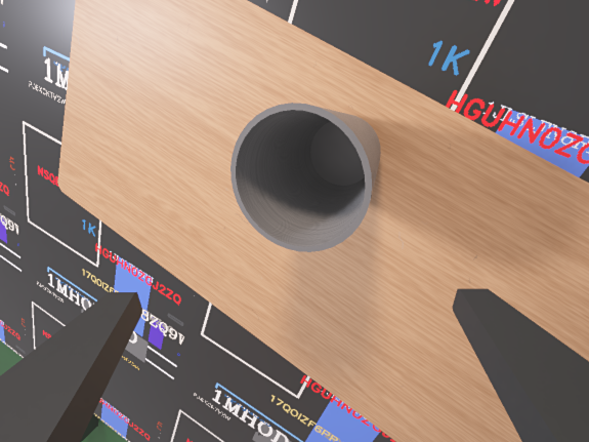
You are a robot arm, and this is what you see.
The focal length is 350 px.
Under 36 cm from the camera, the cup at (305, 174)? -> yes
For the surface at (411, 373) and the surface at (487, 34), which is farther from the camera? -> The surface at (411, 373) lies farther out.
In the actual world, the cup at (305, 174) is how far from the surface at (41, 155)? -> Around 31.4 cm, point to point.
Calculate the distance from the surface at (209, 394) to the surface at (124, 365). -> About 13.4 cm apart.
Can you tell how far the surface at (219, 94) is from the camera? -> Maybe 26.4 cm.
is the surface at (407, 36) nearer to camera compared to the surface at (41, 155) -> yes
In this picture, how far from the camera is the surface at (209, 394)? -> 39.7 cm or so.
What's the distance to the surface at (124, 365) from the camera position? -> 44.8 cm or so.
